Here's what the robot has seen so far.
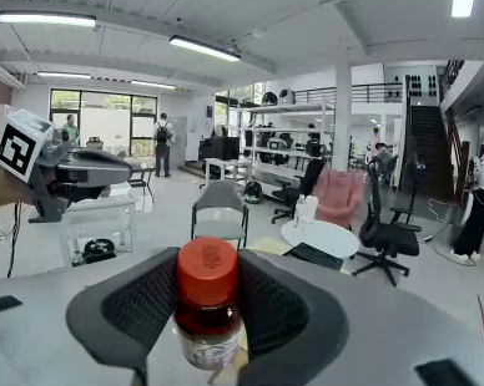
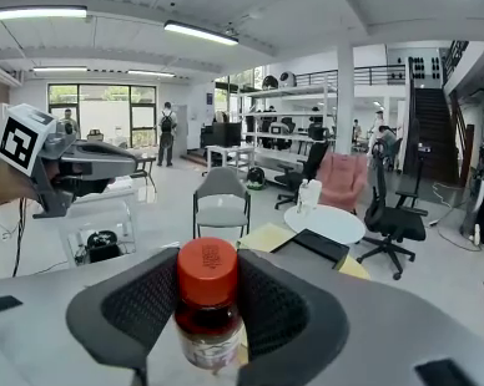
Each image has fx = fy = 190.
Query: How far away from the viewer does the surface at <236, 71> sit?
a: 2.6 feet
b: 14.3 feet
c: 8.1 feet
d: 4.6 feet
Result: b
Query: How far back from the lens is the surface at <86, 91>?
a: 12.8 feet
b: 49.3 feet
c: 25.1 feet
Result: a
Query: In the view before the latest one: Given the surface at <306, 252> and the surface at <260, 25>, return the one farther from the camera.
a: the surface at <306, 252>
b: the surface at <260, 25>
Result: b
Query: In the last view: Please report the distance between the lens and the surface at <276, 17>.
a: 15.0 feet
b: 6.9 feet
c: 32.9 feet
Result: b
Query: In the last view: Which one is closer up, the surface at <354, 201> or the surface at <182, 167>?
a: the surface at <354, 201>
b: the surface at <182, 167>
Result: a
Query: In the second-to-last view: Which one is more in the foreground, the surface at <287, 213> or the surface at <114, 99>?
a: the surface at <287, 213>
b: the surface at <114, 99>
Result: a
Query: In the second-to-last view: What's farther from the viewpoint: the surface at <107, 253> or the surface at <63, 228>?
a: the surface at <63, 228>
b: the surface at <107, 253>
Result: b
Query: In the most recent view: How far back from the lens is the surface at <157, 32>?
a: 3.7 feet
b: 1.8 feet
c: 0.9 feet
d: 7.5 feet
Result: d
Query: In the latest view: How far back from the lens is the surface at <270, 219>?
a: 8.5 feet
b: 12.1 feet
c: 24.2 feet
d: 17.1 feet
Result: a
